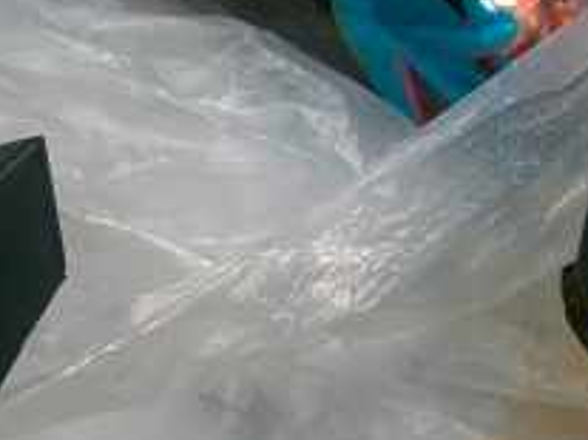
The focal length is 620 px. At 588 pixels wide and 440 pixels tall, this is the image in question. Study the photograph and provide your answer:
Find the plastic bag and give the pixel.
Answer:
(359, 256)

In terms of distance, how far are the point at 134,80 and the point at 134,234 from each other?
0.05 metres

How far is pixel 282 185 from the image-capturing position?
0.543ft

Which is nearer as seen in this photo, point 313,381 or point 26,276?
point 26,276

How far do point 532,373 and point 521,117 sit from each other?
2.27 inches

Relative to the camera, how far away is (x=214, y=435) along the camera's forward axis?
14.4 cm

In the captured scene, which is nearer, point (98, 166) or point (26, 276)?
point (26, 276)

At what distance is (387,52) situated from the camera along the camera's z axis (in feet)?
0.50

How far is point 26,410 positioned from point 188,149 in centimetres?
7.8

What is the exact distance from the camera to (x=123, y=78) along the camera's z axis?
0.600ft

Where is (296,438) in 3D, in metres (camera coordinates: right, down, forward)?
(0.001, 0.050, 0.145)

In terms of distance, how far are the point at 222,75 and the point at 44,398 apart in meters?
0.10

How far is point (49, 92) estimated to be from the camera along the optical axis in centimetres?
18.3

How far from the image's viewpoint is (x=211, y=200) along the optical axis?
166 mm

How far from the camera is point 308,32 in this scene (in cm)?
16.6

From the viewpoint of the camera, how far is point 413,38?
5.76 inches

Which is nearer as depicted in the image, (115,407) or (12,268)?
(12,268)

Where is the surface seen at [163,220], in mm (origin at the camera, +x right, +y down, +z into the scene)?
(-35, 0, 163)
